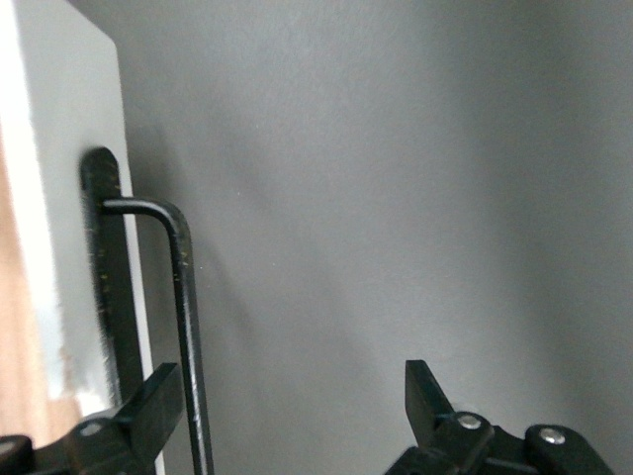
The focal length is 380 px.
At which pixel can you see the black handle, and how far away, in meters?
(184,326), 0.175 meters

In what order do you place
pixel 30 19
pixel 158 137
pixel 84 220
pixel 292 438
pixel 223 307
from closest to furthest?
pixel 30 19
pixel 84 220
pixel 158 137
pixel 223 307
pixel 292 438

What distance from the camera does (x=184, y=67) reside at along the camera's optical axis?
0.284 metres

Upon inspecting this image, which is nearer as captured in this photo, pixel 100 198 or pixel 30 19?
pixel 30 19

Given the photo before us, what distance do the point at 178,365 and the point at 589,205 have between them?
0.337 metres

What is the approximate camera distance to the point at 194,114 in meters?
0.290

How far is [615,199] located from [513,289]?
0.367 ft

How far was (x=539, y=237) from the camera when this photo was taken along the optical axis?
320mm

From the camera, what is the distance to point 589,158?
31.1cm

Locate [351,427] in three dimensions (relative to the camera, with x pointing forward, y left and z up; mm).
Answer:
(342, -29, -167)

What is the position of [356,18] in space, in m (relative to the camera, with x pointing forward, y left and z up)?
(0.284, -0.028, 0.167)

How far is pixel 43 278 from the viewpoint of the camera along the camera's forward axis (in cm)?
12.8

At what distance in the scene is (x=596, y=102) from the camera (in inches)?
11.93

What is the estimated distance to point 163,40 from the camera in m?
0.280

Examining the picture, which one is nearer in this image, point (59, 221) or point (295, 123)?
point (59, 221)

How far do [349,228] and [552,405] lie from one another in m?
0.251

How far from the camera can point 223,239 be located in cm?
30.7

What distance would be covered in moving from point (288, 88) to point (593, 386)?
375mm
